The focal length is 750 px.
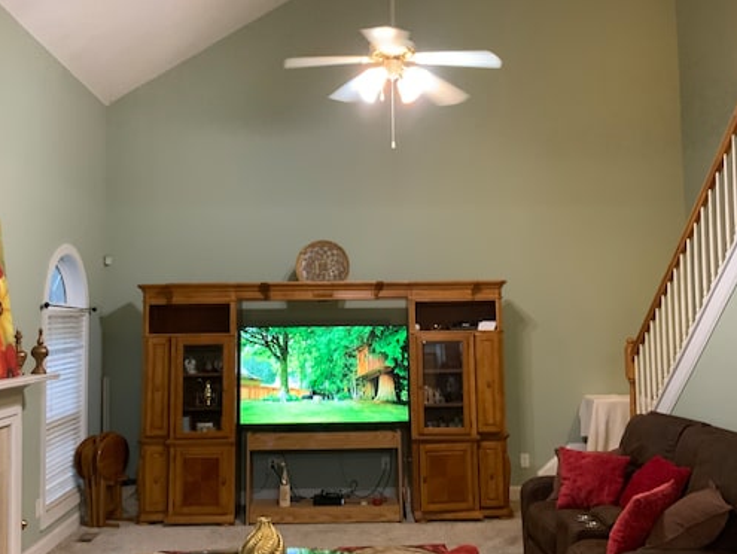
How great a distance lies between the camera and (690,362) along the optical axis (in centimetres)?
479

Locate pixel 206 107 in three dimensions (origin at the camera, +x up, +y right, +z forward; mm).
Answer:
(1546, -1485, 6770)

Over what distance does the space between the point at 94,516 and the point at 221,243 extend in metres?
2.48

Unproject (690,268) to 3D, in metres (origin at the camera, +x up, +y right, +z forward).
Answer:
(0.05, 2.06, 4.86)

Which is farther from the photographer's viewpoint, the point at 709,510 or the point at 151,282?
the point at 151,282

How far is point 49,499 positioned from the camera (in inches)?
211

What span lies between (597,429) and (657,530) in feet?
9.45

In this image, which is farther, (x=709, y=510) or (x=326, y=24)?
(x=326, y=24)

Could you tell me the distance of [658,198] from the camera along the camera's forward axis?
700cm

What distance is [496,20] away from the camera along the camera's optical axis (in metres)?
6.99

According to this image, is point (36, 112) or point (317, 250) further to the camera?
point (317, 250)

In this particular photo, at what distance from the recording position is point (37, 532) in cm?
508

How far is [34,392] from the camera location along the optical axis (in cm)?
504

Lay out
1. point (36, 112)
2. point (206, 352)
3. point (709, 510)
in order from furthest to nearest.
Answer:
point (206, 352)
point (36, 112)
point (709, 510)

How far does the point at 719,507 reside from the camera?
335cm

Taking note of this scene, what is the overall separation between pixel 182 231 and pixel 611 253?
392 cm

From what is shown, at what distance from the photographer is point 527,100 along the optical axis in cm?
696

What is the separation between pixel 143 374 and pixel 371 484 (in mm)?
2177

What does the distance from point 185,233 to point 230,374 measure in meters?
1.48

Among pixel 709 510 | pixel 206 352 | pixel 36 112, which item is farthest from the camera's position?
pixel 206 352

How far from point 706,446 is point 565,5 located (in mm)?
4651

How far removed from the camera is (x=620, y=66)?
7.04 m

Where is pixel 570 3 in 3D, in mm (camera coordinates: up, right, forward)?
(2569, 1901, 7047)
